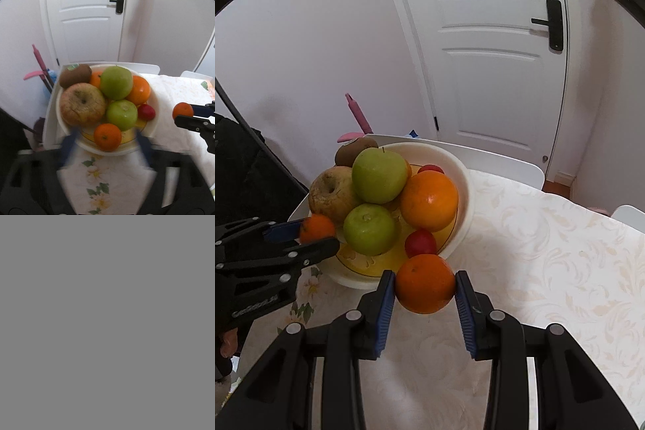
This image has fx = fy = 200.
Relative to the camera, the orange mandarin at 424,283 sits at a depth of 10.1 cm.
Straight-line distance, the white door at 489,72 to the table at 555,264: 101.5 cm.
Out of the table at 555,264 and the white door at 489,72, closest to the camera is the table.
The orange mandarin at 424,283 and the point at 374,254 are 10.0 cm apart.
